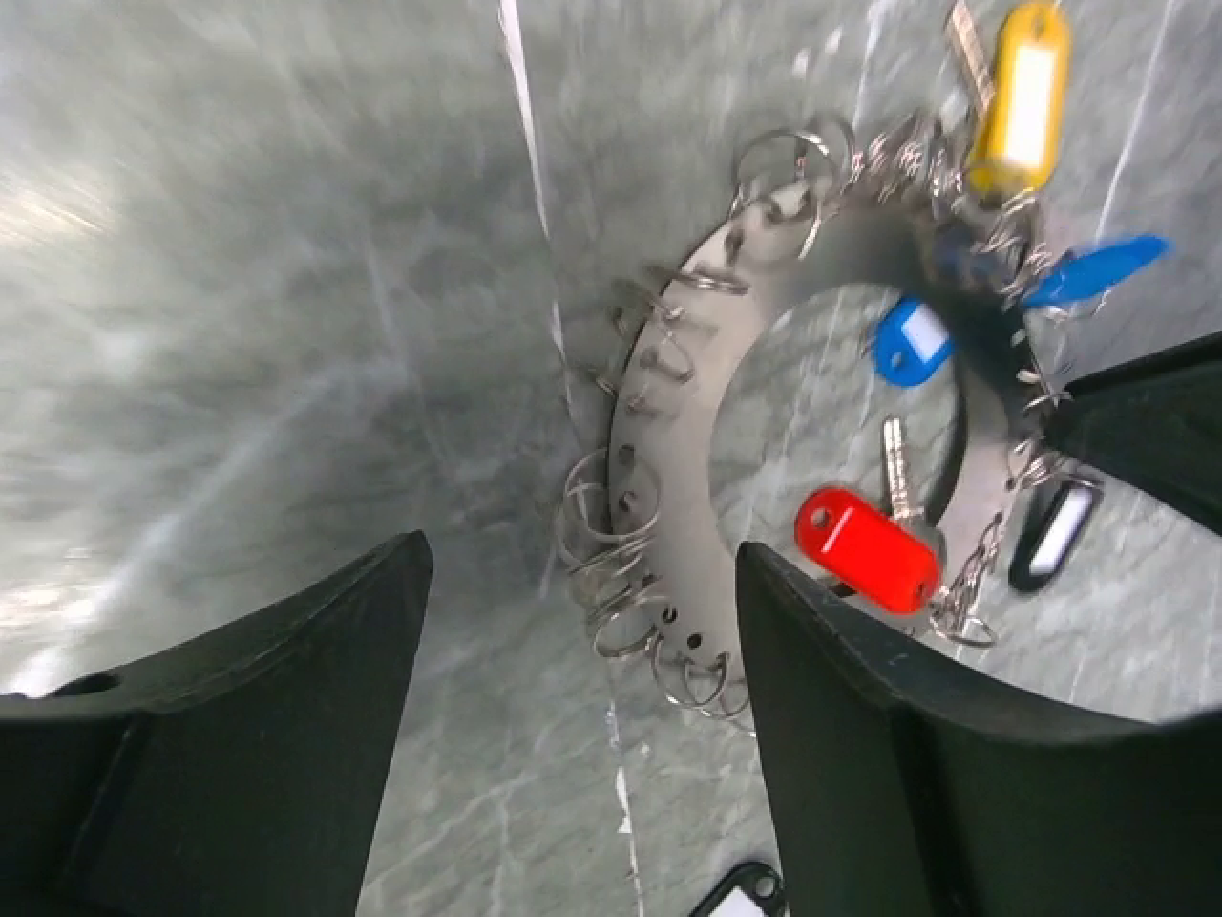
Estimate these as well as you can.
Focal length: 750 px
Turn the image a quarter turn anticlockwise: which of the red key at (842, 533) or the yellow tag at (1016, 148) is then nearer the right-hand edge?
The red key.
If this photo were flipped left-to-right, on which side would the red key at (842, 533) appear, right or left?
Left.
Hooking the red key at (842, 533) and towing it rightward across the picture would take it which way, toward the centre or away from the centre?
Away from the centre.
